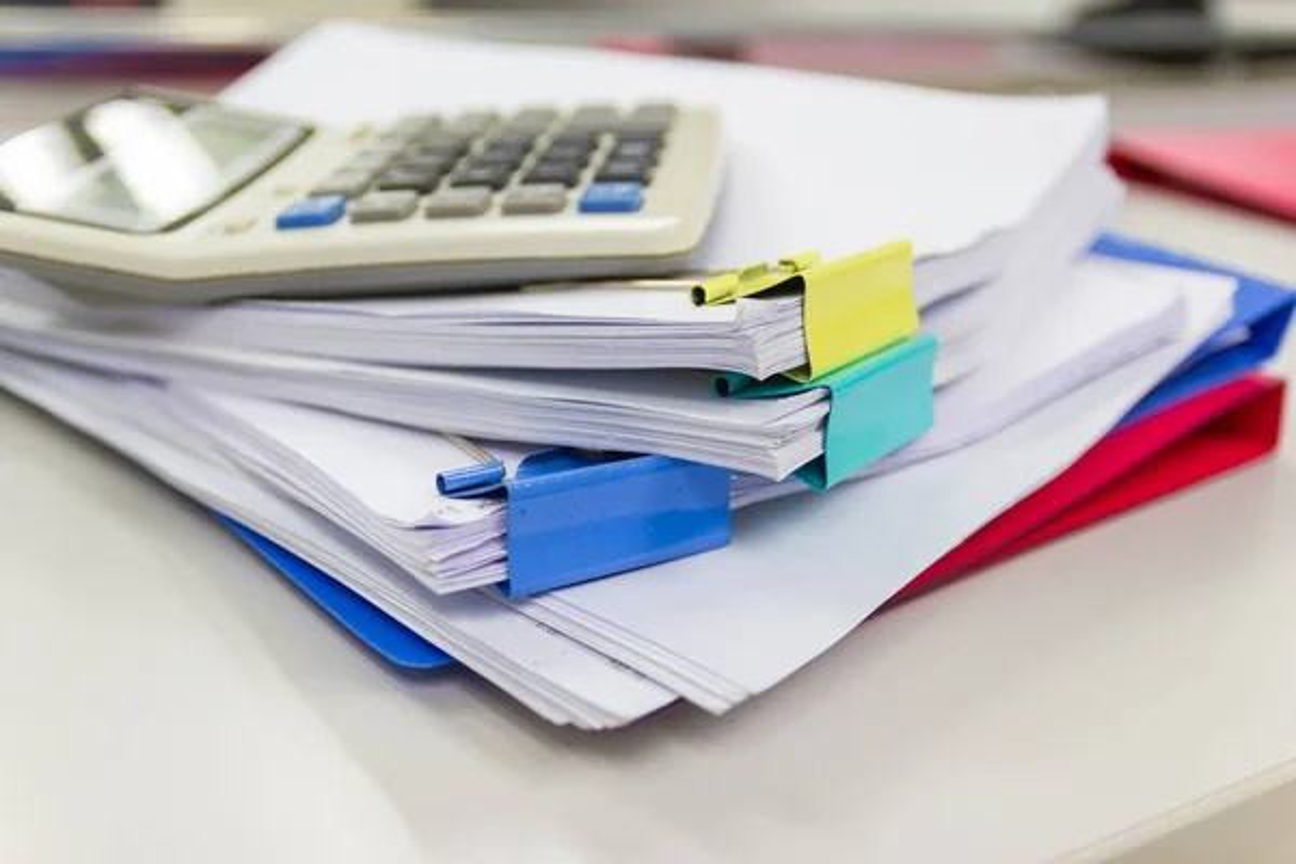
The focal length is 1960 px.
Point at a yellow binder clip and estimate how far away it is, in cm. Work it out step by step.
Location: (832, 301)
Opposite edges: (690, 292), (916, 307)
Span in the image = sqrt((916 - 690)^2 + (307 - 292)^2) = 226 px
Physical span ≈ 4.8 cm
Distance from the camera = focal length * physical span / span in the image = 1960 * 4.8 / 226 = 41.6 cm
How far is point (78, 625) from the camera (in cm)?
42.5
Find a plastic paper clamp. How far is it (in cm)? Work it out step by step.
Location: (599, 513)
Opposite edges: (441, 493), (729, 510)
Span in the image = sqrt((729 - 441)^2 + (510 - 493)^2) = 289 px
Physical span ≈ 6.0 cm
Distance from the camera = focal length * physical span / span in the image = 1960 * 6.0 / 289 = 40.7 cm
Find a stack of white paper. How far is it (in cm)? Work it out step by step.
Location: (767, 206)
Opposite edges: (85, 309), (1113, 197)
Span in the image = sqrt((1113 - 85)^2 + (309 - 197)^2) = 1034 px
Physical span ≈ 26.5 cm
Distance from the camera = focal length * physical span / span in the image = 1960 * 26.5 / 1034 = 50.2 cm
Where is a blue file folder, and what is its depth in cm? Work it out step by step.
Location: (1197, 374)
Opposite edges: (325, 608), (1292, 297)
Span in the image = sqrt((1292 - 325)^2 + (608 - 297)^2) = 1016 px
Physical span ≈ 26.2 cm
Distance from the camera = focal length * physical span / span in the image = 1960 * 26.2 / 1016 = 50.5 cm
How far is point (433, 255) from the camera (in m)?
0.443
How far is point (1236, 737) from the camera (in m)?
0.392
